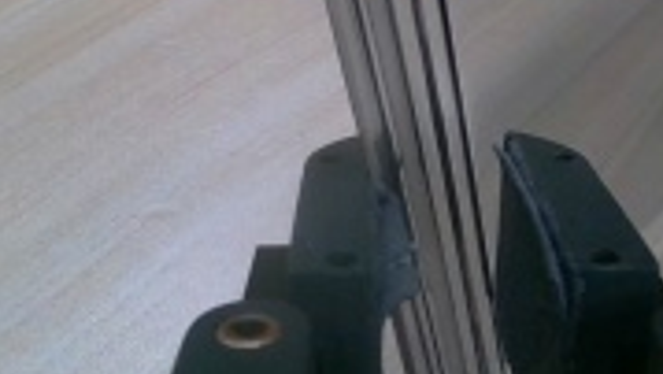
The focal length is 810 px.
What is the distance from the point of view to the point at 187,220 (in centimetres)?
17.2

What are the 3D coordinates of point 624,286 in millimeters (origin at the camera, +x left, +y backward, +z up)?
(-28, -77, -10)

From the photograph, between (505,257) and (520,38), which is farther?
(520,38)

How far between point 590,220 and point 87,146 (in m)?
0.121

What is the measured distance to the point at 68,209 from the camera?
0.552 feet

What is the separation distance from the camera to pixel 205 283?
0.166 metres

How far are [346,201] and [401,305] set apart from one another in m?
0.015

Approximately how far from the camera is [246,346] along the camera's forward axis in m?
0.071

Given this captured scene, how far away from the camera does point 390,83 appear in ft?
0.265

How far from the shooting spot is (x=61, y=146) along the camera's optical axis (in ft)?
0.573

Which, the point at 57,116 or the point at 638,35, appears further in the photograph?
the point at 638,35

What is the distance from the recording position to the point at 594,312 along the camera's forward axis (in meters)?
0.077

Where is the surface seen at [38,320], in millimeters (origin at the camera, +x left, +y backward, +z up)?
(56, -157, -25)

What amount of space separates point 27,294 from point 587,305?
117 mm

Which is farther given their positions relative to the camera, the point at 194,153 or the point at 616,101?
the point at 616,101

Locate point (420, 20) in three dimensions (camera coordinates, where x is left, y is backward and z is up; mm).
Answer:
(-9, -79, 16)

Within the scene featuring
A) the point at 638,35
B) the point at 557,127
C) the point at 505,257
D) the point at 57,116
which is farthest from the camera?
the point at 638,35

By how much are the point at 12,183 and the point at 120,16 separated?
0.049 m

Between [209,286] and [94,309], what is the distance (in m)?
0.022

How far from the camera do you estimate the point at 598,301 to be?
0.077 meters

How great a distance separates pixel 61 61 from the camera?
0.184 meters

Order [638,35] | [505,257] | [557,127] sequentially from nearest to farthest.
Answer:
[505,257] → [557,127] → [638,35]
